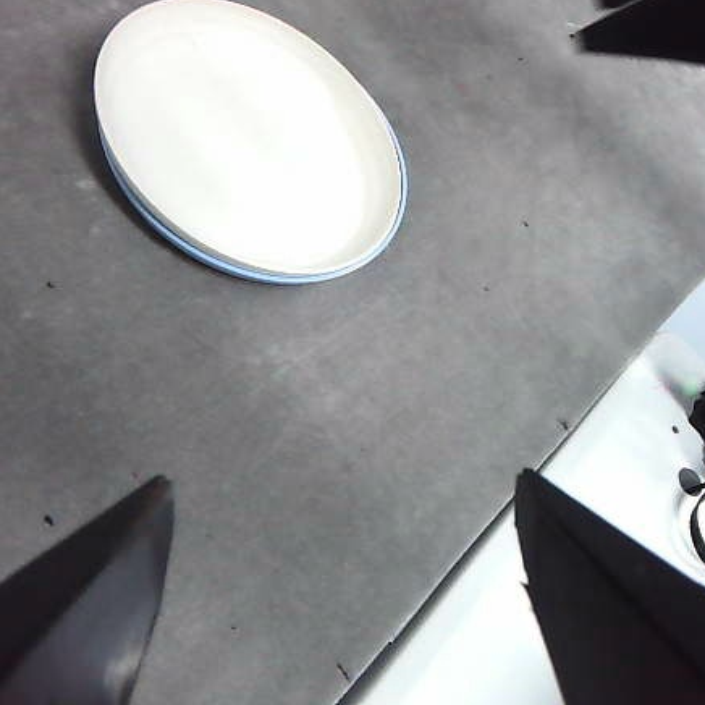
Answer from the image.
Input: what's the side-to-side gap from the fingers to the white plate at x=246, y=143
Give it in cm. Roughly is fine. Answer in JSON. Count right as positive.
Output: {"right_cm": -7}
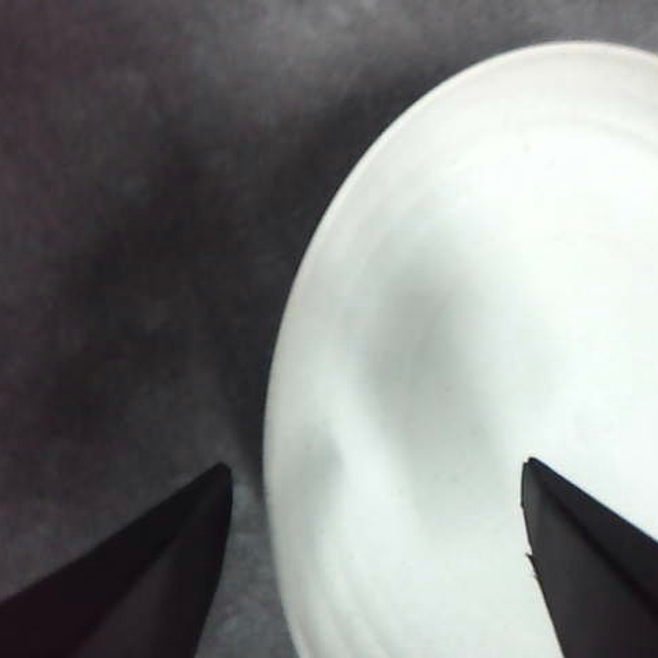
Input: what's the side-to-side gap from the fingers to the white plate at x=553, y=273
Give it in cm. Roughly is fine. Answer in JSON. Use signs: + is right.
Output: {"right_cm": 5}
